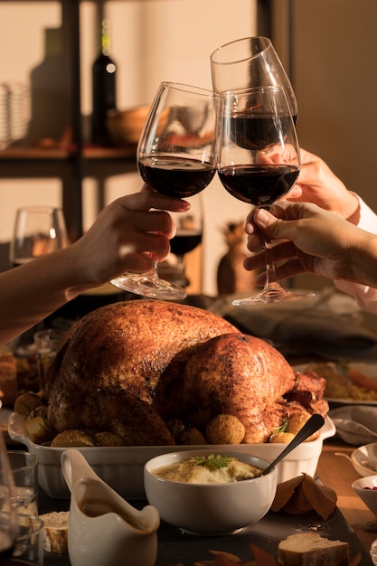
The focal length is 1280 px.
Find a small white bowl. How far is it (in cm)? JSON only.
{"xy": [210, 496], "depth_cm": 111.3}
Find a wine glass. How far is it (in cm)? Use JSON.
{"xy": [259, 163], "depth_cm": 123.9}
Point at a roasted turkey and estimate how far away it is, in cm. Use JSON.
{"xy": [169, 375], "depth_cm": 128.5}
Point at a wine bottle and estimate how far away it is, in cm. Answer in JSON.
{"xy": [103, 87], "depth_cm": 358.5}
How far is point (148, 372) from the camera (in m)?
1.277
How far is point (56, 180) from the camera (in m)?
3.671
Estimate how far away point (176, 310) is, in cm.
134.2
